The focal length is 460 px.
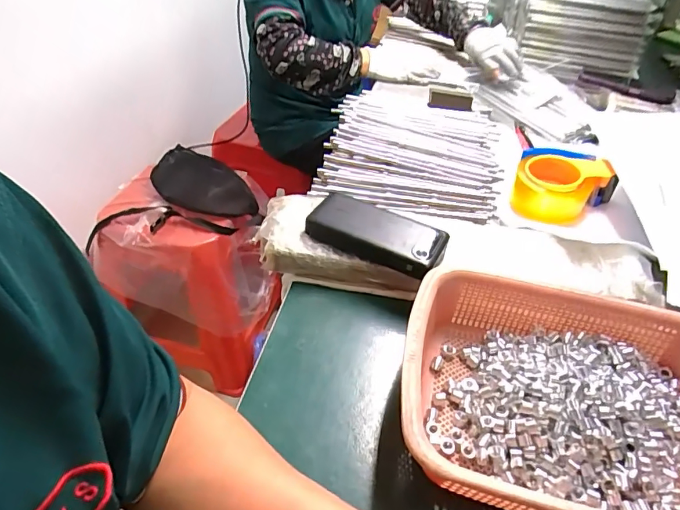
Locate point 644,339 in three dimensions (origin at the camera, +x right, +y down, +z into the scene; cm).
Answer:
(29.9, 8.3, 44.9)

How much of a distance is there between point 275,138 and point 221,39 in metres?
0.250

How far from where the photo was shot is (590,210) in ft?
2.147

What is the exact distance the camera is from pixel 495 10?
1413 mm

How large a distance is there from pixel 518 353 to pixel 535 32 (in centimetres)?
79.8

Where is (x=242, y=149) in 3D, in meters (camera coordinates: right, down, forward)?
(-0.257, -0.278, 1.202)

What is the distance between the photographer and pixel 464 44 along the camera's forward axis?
1.013 meters

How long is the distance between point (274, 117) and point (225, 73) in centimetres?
14.9

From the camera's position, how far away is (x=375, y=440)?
39.8 centimetres

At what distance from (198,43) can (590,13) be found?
2.772 ft

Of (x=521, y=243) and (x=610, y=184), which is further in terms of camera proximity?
(x=610, y=184)

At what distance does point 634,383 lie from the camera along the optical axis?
1.381ft

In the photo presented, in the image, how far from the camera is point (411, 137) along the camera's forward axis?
0.658 m

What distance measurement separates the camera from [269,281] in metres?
1.204

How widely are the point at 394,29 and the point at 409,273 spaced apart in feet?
2.997

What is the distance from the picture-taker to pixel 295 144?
3.718ft

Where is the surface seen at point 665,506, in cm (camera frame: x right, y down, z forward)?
(25.2, 19.6, 35.5)

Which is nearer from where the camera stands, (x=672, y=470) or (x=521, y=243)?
(x=672, y=470)

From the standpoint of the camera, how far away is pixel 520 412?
0.393 m

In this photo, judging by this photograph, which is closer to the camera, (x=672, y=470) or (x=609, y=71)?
(x=672, y=470)

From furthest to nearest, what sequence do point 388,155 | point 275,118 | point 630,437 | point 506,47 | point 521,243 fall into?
point 275,118
point 506,47
point 388,155
point 521,243
point 630,437

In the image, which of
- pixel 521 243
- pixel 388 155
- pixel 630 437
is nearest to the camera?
pixel 630 437

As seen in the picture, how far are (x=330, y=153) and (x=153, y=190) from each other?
55.6 cm
